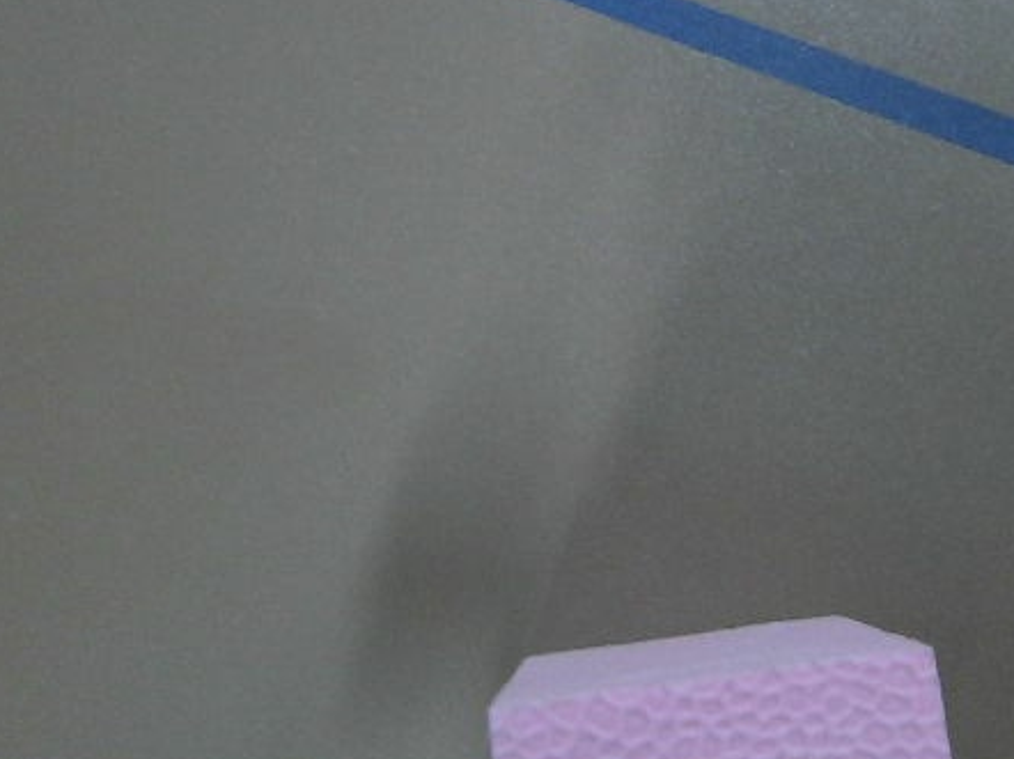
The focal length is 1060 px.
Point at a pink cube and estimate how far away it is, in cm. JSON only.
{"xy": [728, 757], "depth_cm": 14.1}
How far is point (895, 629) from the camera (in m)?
0.206
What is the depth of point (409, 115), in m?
0.223
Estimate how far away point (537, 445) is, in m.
0.211
